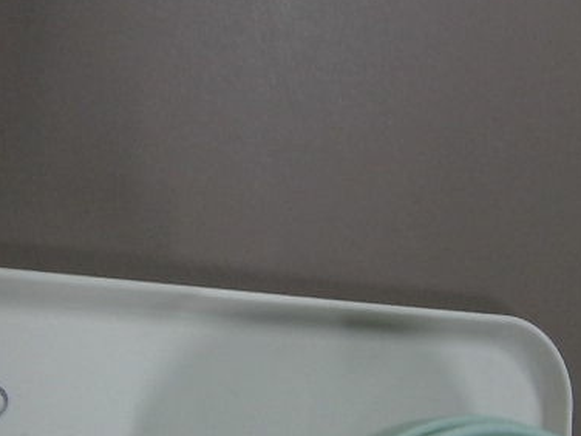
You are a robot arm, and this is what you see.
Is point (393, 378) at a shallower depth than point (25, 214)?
no
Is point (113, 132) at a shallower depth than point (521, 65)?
yes
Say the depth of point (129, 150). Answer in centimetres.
approximately 24.9 centimetres
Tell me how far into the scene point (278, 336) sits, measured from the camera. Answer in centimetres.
approximately 26.3 centimetres
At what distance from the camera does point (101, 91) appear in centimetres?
approximately 24.7 centimetres
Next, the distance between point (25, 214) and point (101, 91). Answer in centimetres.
approximately 4.9 centimetres
